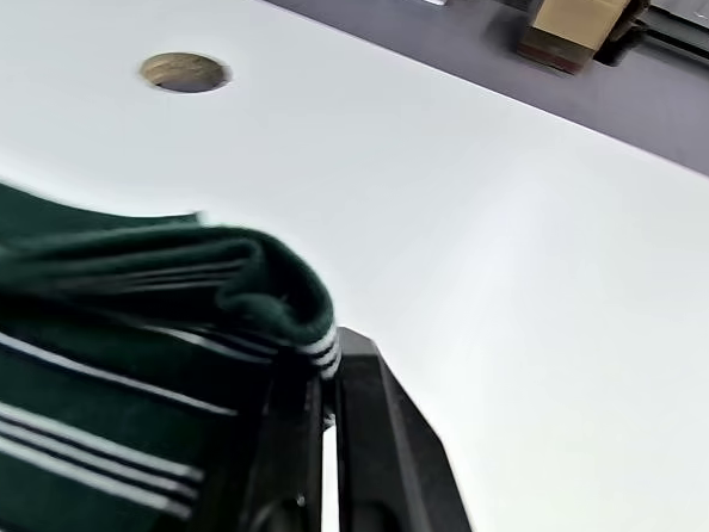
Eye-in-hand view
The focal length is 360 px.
Prompt: Find the distance between the spot at 35,373 and the camera. In cm, please. No need to be exact. Just the number.
Response: 11

Prompt: Find the distance between the spot at 149,466 and the camera. In cm, please. No need to be exact. Just the number.
Response: 10

Prompt: Find the distance between the spot at 421,443 and the camera. In cm, please. No need to be exact. Just the number.
Response: 6

Prompt: Find the distance between the spot at 137,463 and the camera. In cm, please. No need to be exact. Just the number.
Response: 10

Prompt: Find the distance between the spot at 24,418 and the camera. In cm, please. No need to be exact. Just the number.
Response: 11

Prompt: Find the distance between the spot at 143,107 and the camera. In cm, please. No need to be exact. Just the number.
Response: 24

Prompt: What's the z-distance of the spot at 362,425 from the camera, in cm? No need to be exact. Just the number.
Response: 6

